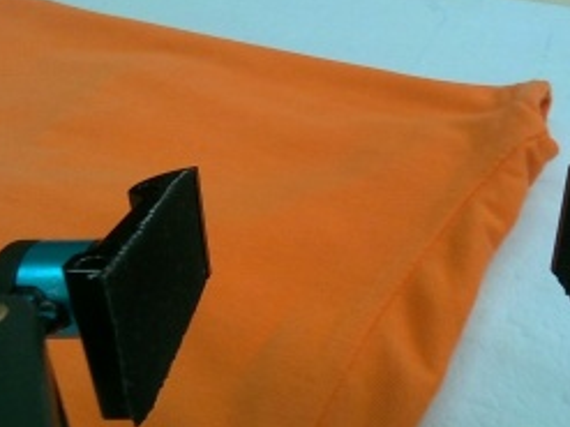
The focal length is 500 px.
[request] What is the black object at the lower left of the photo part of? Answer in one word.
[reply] Gripper
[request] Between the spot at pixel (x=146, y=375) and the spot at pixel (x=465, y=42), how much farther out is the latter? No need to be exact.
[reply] 9 inches
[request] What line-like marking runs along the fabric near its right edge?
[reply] A stitched seam
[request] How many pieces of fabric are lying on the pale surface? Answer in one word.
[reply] One
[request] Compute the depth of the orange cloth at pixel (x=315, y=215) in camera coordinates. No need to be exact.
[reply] 8 inches
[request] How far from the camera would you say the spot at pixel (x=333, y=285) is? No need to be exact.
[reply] 7 inches
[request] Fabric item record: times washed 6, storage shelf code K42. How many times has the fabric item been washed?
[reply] 6 times
